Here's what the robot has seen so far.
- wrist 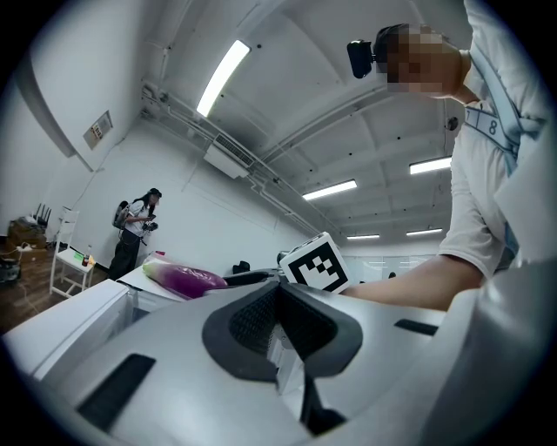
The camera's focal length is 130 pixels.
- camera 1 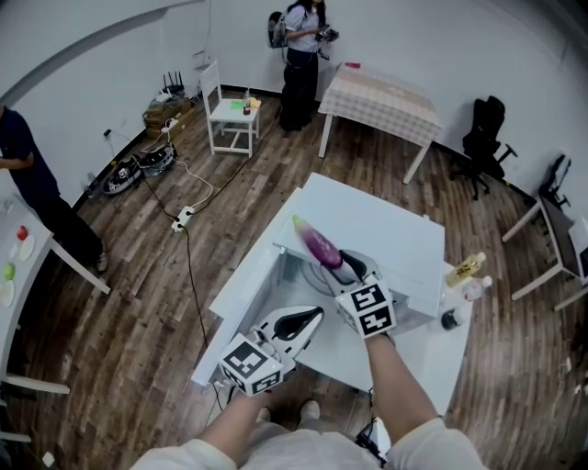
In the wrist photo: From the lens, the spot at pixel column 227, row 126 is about 2.4 m away.
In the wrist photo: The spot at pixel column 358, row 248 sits 5.5 m from the camera.
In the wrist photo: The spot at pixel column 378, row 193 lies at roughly 3.5 m from the camera.
